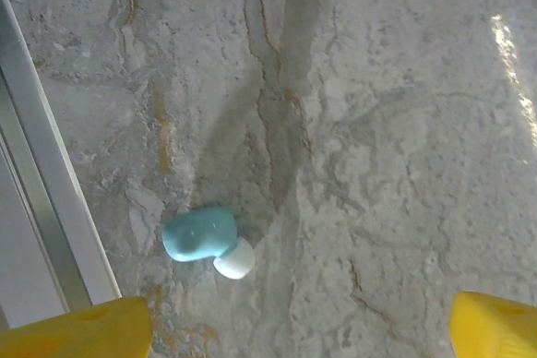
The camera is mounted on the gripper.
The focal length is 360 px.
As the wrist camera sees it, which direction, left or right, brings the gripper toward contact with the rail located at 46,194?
left
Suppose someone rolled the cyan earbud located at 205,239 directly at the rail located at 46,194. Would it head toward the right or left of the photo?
left
